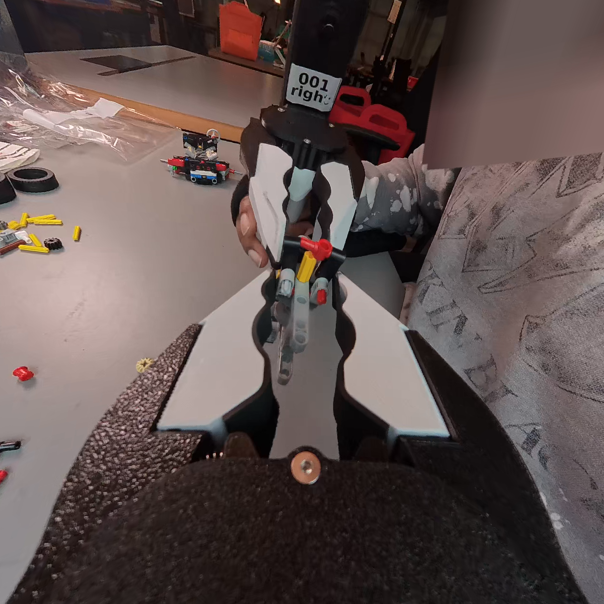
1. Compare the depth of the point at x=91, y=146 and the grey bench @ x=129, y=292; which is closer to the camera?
The grey bench @ x=129, y=292.
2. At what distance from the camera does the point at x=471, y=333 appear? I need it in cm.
20.2 cm.
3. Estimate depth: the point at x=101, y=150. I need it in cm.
43.4 cm.
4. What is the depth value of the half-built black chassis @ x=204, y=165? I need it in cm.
41.8 cm.
